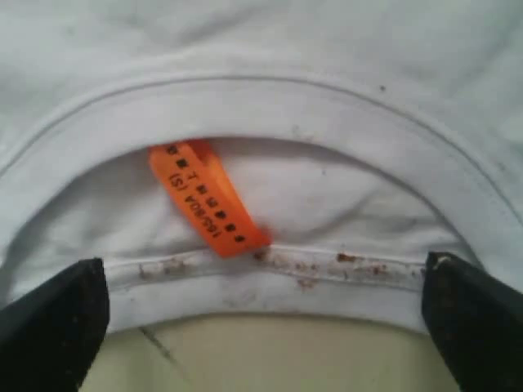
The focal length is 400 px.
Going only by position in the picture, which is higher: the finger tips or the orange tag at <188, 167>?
The orange tag at <188, 167>
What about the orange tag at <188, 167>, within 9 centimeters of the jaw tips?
Yes
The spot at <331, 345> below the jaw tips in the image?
Yes
